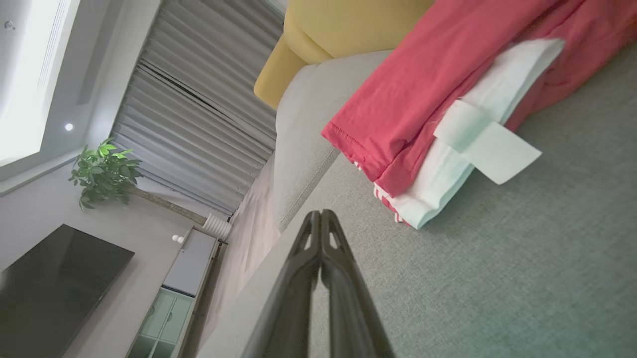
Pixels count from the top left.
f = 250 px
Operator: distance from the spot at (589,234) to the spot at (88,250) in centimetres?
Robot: The distance separating the spot at (589,234) and the spot at (88,250) is roughly 319.3 centimeters.
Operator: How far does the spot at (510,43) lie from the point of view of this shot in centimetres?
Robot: The spot at (510,43) sits 14.6 centimeters from the camera.
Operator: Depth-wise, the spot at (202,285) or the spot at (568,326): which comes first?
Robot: Out of the spot at (202,285) and the spot at (568,326), closest to the camera is the spot at (568,326).
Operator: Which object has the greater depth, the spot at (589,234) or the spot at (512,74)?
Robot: In terms of distance to the camera, between the spot at (589,234) and the spot at (512,74) the larger belongs to the spot at (512,74).
